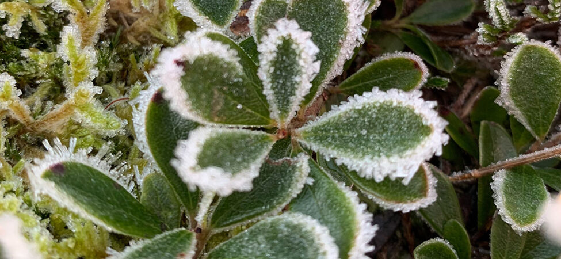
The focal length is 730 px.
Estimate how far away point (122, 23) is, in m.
0.14
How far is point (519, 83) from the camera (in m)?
0.13
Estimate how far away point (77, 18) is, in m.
0.12
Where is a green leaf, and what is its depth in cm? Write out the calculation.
Location: (372, 135)
Opposite edges: (293, 136), (445, 134)
Span in pixels = √((445 − 293)² + (136 − 134)²) = 152 px
True span ≈ 2.1 cm
Distance = focal length × true span ÷ span in pixels = 730 × 2.1 ÷ 152 = 10.1 cm
